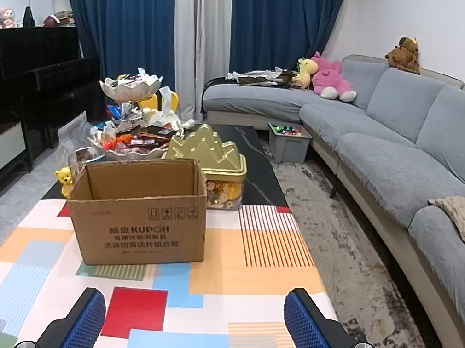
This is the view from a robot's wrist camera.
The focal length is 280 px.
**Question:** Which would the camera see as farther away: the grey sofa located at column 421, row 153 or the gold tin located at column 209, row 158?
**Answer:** grey sofa

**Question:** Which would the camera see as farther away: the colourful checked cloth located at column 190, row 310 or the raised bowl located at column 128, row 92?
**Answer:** raised bowl

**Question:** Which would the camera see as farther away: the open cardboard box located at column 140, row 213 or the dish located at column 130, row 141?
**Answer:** dish

